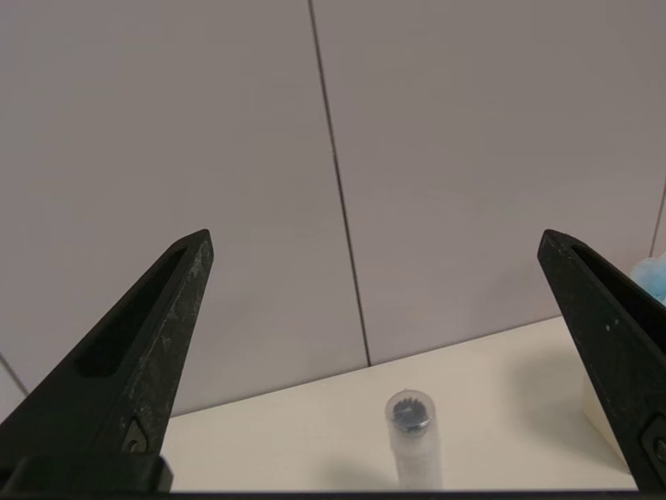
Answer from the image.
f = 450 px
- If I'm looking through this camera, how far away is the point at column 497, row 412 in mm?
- 506 mm.
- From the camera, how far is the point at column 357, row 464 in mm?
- 481 mm.
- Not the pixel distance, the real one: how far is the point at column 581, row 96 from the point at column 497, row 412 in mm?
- 359 mm.
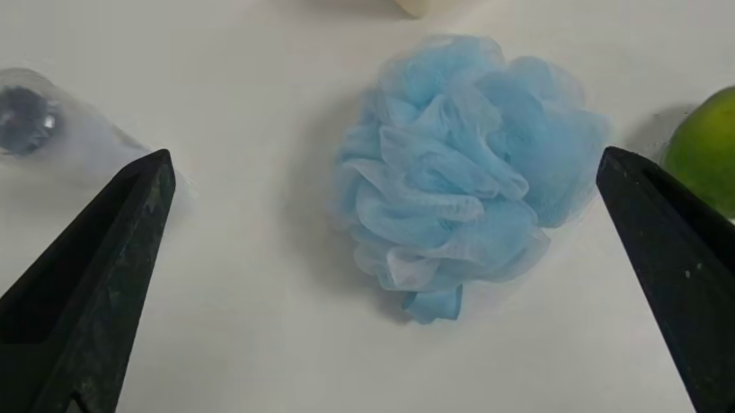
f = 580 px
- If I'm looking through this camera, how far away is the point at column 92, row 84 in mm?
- 387 mm.
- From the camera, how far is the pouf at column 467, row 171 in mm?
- 260 mm.
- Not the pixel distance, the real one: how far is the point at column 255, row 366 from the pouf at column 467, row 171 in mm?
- 179 mm.
